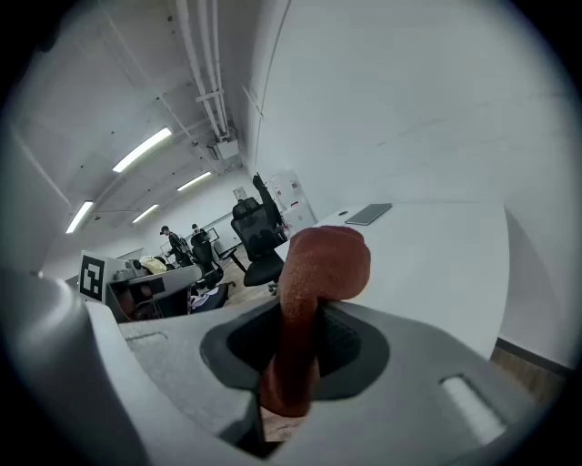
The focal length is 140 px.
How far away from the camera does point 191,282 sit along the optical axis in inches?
6.42

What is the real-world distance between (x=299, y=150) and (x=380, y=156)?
33.81 inches

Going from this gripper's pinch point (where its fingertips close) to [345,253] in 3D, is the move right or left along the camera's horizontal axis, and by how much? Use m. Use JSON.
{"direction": "right", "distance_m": 0.052}

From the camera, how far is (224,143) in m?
2.782

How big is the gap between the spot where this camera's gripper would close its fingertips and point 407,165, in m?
0.726

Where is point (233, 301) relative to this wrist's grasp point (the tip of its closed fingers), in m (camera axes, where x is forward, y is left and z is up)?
(1.838, 0.919, -1.094)

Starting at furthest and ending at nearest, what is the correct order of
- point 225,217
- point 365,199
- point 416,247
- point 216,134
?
point 225,217, point 216,134, point 365,199, point 416,247

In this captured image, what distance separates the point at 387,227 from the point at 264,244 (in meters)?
1.338

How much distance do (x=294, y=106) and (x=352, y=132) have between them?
2.116 feet

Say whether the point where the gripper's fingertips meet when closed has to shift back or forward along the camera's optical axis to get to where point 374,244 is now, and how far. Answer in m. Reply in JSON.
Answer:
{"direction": "forward", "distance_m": 0.333}

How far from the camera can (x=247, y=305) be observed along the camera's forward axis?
8.9 cm

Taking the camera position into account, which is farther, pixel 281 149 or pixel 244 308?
pixel 281 149

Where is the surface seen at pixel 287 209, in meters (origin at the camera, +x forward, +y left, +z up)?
(1.701, 0.048, 0.246)

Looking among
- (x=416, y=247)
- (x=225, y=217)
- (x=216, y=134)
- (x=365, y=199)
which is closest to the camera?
(x=416, y=247)

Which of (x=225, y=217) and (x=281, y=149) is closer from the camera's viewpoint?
(x=281, y=149)

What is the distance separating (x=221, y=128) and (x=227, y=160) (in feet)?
6.645

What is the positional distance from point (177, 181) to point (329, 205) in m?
4.902

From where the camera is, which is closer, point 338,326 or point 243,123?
point 338,326

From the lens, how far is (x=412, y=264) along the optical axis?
0.278 metres

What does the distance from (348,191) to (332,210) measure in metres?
0.332

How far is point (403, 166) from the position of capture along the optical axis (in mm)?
496

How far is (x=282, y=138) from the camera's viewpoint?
1404 mm

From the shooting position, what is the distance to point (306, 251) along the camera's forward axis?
0.375ft

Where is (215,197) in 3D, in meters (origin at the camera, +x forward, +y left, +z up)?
(4.259, 2.597, 1.101)

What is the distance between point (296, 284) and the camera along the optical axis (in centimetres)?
9.9

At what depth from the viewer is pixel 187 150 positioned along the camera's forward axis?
9.374 ft

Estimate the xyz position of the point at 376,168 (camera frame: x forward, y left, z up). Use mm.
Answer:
(641, -456, 328)
